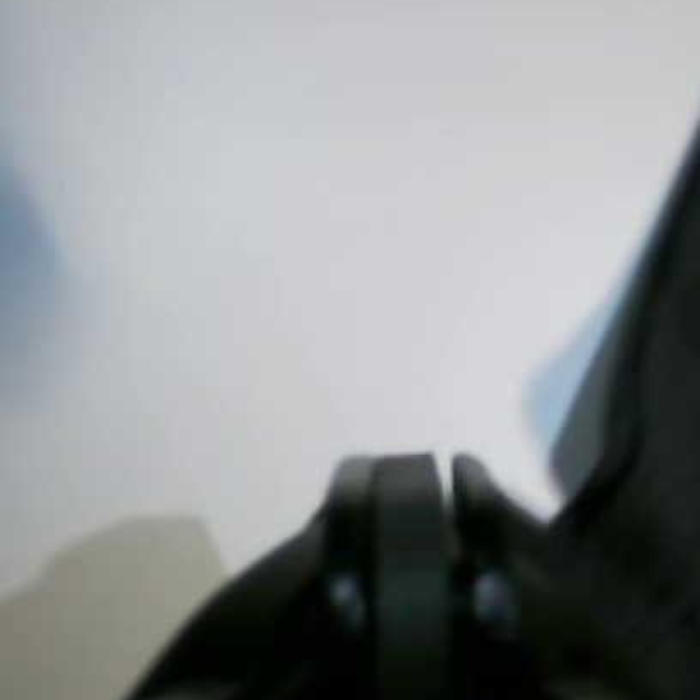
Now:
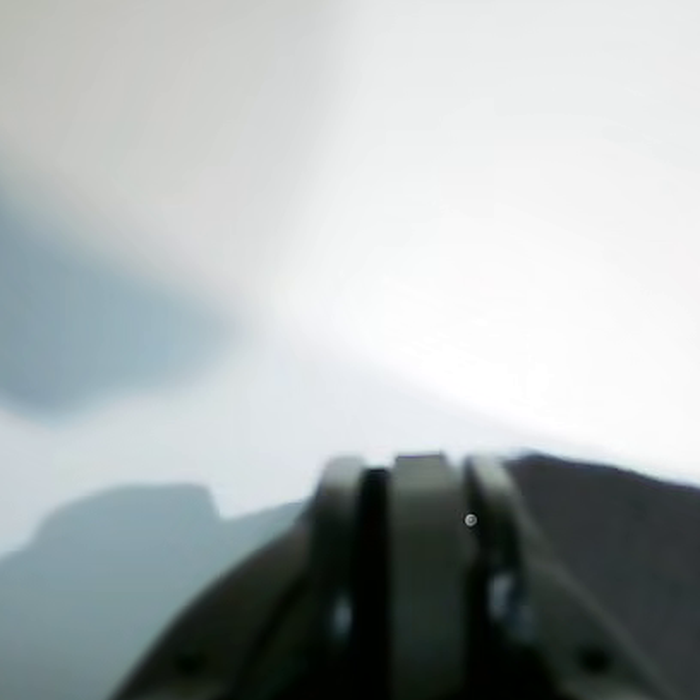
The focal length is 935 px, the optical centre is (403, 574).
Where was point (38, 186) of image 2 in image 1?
out of view
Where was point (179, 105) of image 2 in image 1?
out of view
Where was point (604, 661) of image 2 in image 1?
on the gripper
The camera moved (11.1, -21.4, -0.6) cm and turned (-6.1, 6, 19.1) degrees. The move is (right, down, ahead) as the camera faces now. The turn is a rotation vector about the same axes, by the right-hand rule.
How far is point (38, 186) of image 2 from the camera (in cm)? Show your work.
Same point in image 1: out of view, so can't triangulate
Estimated depth ≈ 17.4 cm
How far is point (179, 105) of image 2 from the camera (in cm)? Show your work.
Same point in image 1: out of view, so can't triangulate
Estimated depth ≈ 17.6 cm
